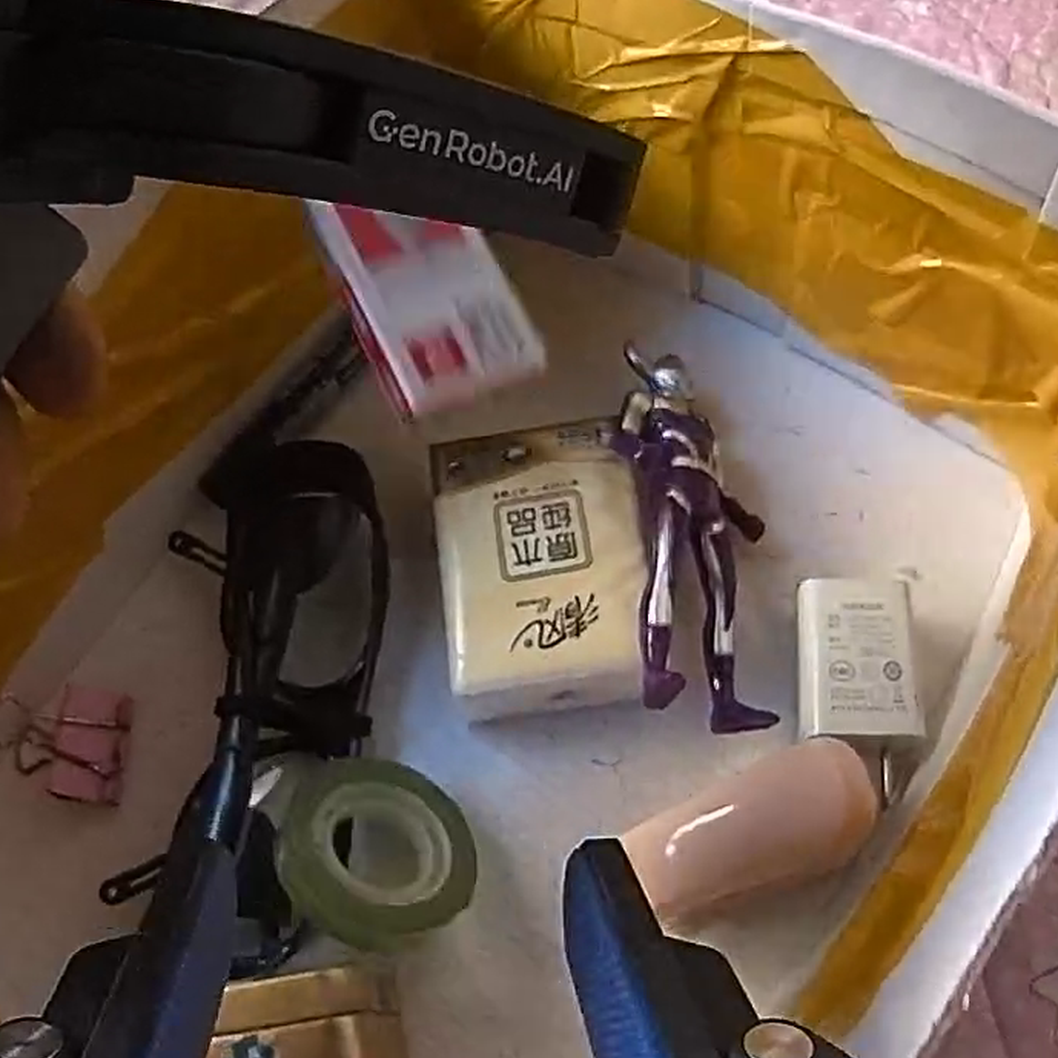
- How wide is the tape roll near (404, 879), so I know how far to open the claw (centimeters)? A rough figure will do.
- ~5 centimeters
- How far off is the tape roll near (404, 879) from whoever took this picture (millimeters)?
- ~219 millimeters
